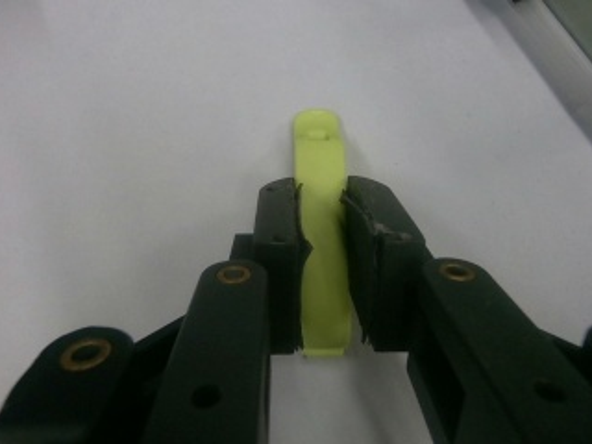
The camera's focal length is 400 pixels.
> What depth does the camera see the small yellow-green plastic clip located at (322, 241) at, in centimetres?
8.8 cm.
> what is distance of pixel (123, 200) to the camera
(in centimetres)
11.8 cm.
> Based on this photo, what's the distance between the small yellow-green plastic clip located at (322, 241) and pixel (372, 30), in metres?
0.076 m.
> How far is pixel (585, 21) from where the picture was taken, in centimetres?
12.0 cm.
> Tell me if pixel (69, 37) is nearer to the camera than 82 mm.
No.
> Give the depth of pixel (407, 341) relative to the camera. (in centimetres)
7.9 cm.
